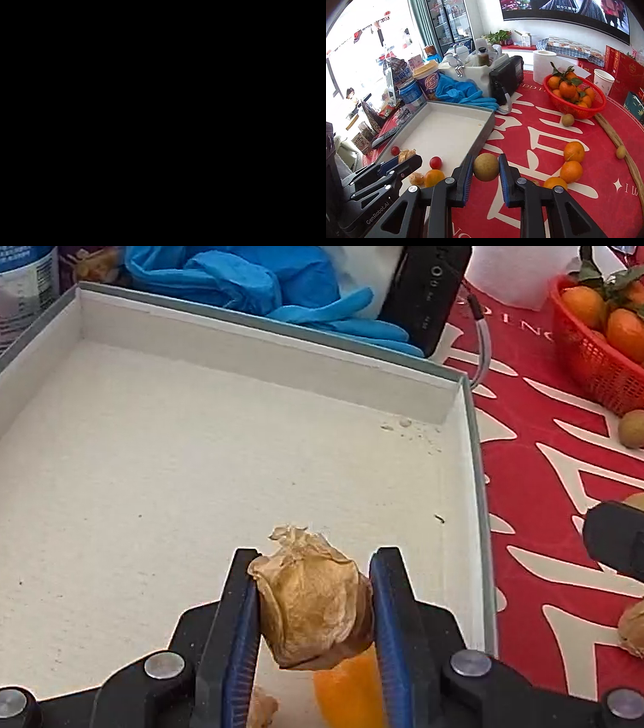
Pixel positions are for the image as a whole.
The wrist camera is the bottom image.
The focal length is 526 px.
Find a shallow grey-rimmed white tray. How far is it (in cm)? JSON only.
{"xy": [123, 449], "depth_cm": 22.0}
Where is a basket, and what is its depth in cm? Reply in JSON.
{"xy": [631, 373], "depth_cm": 29.6}
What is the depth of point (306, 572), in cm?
10.6
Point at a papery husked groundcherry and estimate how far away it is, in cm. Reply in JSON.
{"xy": [311, 607], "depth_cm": 10.2}
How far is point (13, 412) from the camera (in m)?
0.22
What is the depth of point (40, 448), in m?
0.21
